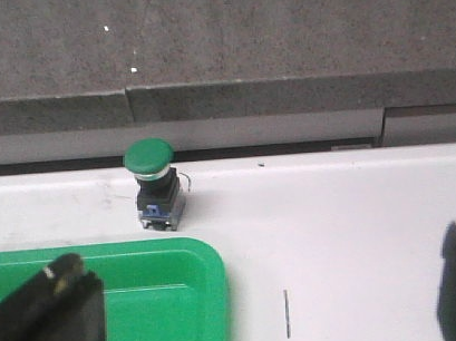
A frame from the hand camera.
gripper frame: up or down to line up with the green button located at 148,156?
Down

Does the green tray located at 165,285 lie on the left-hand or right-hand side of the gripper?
Left

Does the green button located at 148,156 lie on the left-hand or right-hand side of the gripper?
Left

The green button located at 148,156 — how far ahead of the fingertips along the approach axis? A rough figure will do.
Approx. 12 inches

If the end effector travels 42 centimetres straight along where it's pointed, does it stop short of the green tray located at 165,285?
No

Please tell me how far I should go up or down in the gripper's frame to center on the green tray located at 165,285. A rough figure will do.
Down by 7 inches

